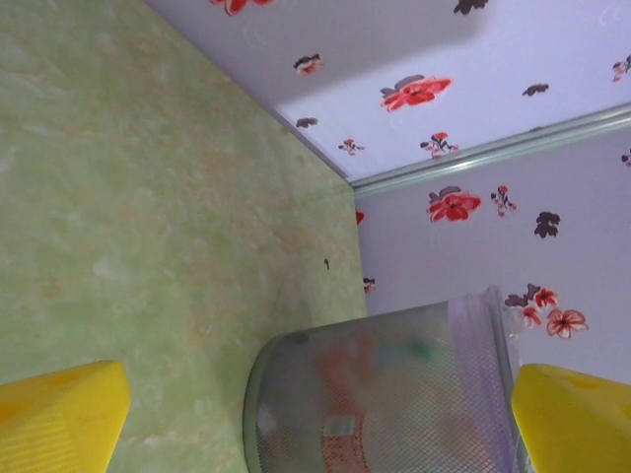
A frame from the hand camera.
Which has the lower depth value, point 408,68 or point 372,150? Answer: point 408,68
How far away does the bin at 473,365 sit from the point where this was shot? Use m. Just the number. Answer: 0.265
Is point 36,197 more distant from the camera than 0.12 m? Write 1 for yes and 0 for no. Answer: 1
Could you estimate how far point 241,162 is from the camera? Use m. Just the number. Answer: 0.533
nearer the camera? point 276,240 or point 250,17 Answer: point 250,17
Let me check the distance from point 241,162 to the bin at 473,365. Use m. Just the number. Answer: 0.391
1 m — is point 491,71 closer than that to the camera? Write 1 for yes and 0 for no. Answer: 1
